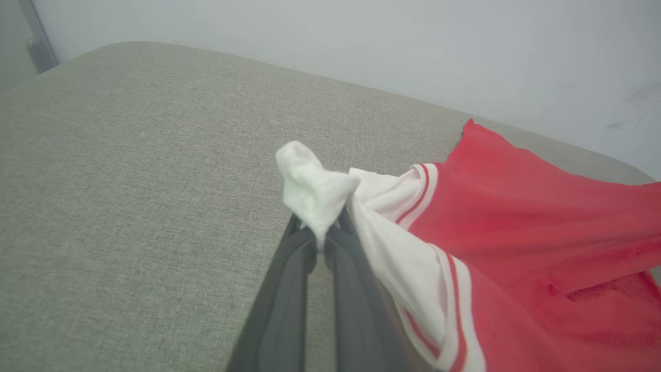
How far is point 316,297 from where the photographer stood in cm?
16.4

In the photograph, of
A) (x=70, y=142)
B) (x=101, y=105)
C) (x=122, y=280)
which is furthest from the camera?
(x=101, y=105)

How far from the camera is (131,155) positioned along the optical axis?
0.21 m

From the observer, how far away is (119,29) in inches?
22.23

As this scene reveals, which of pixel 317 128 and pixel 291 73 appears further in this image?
pixel 291 73

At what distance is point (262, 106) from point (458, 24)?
463 millimetres

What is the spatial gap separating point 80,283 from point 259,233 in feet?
0.36

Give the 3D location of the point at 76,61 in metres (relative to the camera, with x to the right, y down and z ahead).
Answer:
(-0.340, -0.155, 0.325)

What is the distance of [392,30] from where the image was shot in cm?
52.6

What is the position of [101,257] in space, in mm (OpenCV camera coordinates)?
(-144, 52, 155)

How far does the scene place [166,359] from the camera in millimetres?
132

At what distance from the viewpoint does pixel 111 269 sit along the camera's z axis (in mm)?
152

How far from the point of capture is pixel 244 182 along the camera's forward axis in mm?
217

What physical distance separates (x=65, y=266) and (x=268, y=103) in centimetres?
23.7

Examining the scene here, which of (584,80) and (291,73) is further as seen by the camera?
(584,80)

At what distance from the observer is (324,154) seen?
0.26 metres

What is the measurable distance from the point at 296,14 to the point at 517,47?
47.6 cm
